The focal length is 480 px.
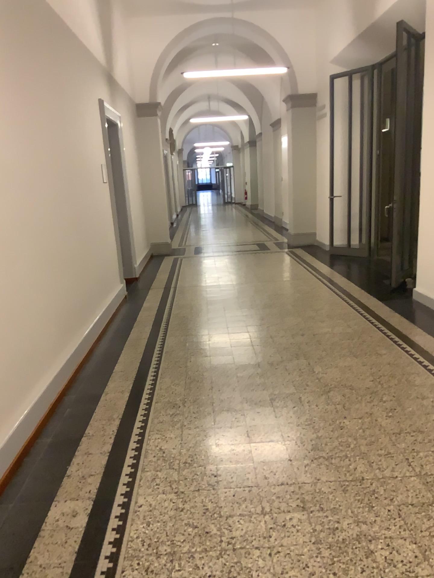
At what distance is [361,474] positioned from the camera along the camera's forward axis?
94.8 inches

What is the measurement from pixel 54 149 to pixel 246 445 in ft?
8.86

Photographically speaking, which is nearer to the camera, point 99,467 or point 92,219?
point 99,467

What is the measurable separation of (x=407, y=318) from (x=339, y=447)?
8.22ft

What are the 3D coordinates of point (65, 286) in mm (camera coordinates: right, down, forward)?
(-1220, 33, 3877)

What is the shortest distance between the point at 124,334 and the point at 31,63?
2.56 meters

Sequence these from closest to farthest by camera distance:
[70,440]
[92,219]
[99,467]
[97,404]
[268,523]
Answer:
[268,523], [99,467], [70,440], [97,404], [92,219]

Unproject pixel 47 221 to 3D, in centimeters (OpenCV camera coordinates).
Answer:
(-123, -45, 350)

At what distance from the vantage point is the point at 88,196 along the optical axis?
191 inches

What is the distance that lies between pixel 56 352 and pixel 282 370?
1.73 meters

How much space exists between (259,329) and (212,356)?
31.4 inches

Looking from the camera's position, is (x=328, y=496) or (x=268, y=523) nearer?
(x=268, y=523)

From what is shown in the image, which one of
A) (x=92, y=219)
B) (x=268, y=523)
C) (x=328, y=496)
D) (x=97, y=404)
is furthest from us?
(x=92, y=219)

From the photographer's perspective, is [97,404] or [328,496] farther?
[97,404]

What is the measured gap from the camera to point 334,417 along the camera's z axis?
2977 millimetres

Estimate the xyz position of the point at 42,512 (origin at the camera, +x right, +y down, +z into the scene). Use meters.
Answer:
(-0.81, 1.08, 2.24)

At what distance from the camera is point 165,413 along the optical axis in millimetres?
3160

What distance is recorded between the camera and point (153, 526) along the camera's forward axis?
2.13 meters

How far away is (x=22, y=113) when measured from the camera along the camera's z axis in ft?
10.3

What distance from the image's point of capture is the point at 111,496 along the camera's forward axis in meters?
2.34

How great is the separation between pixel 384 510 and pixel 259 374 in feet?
5.32

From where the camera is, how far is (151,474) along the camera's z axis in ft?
8.23

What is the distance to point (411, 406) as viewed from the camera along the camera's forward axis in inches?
120
